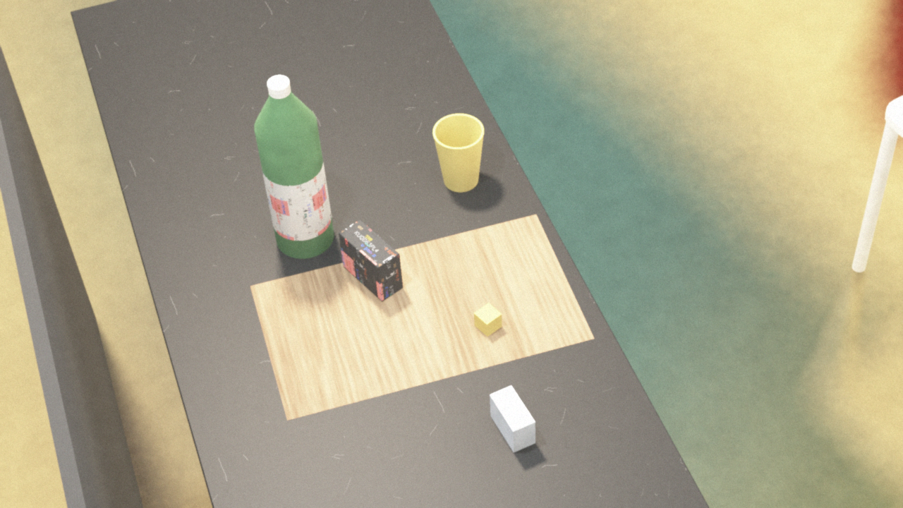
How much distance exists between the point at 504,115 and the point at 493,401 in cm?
170.5

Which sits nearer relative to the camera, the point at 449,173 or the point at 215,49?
the point at 449,173

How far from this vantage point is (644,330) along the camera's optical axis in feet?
10.32

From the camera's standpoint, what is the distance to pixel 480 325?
2.12m

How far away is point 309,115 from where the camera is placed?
2.07 m

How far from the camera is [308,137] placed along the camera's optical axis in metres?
2.07

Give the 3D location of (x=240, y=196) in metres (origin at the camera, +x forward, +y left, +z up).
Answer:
(2.324, 0.327, 0.089)

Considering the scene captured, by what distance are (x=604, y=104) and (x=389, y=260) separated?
1.61m

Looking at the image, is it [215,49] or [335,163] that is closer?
[335,163]

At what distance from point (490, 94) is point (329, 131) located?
129.1 centimetres

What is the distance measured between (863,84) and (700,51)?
1.322ft

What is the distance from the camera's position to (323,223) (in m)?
2.20

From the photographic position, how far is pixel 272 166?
2095mm

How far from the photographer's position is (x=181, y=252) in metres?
2.25

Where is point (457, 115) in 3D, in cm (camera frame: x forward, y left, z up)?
(227.3, -0.9, 21.1)

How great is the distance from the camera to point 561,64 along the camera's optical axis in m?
3.72

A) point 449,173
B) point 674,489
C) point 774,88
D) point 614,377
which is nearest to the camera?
point 674,489

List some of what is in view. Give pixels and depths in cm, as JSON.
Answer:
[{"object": "cup", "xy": [459, 150], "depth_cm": 222.7}, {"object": "cube", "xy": [487, 319], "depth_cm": 210.1}]
